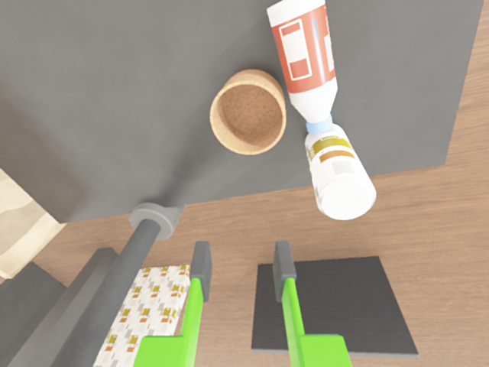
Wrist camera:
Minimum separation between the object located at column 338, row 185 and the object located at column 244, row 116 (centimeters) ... 4.4
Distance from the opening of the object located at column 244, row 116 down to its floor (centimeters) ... 5.6
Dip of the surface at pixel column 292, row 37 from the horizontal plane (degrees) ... 22
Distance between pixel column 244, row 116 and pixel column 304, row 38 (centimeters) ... 12.3
